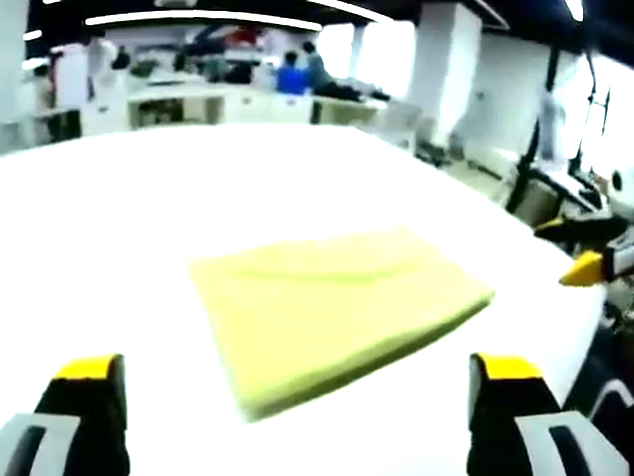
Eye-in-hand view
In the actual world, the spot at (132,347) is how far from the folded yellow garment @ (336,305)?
22.0 cm
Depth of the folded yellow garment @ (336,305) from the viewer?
32.4 cm
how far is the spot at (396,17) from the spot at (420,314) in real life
599.3 cm
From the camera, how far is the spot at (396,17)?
430.5 cm
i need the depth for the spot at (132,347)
22.5 cm
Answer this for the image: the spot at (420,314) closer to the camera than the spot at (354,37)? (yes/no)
Yes
